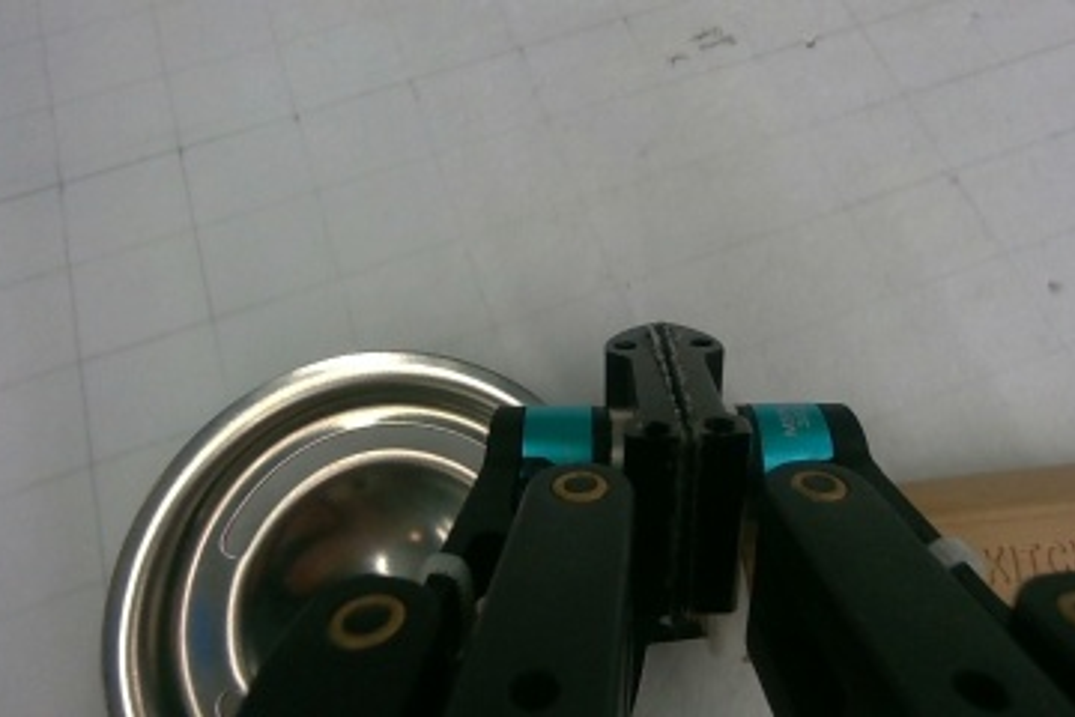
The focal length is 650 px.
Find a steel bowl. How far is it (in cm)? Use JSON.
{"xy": [309, 497], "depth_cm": 9.6}
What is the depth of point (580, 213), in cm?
12.5
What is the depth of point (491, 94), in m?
0.13
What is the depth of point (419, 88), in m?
0.13
